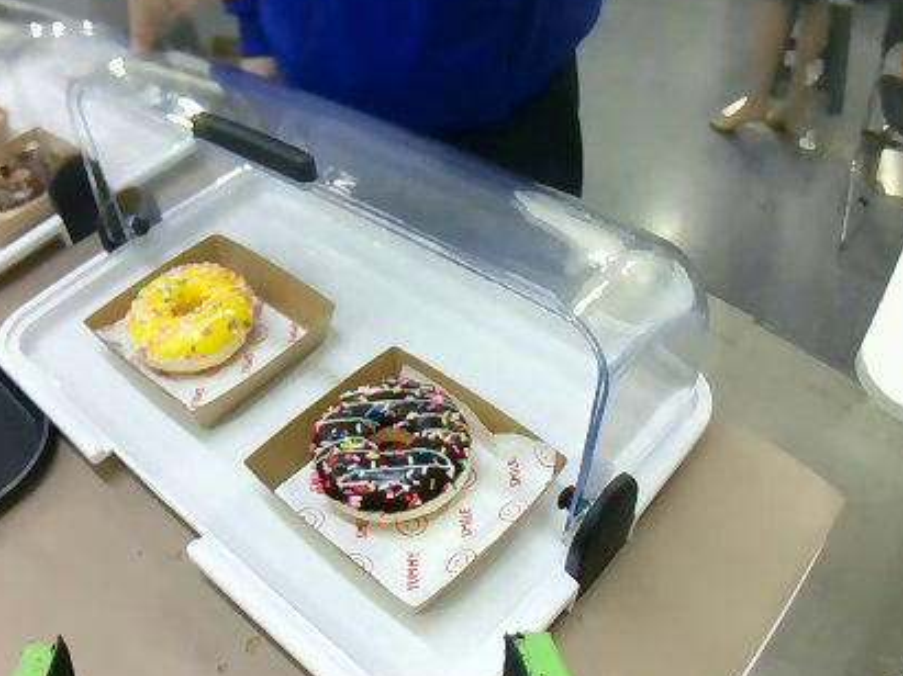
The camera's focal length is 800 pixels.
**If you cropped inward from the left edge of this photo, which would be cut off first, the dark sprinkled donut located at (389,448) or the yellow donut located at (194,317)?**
the yellow donut

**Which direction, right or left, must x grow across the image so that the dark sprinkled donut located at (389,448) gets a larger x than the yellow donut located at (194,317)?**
right

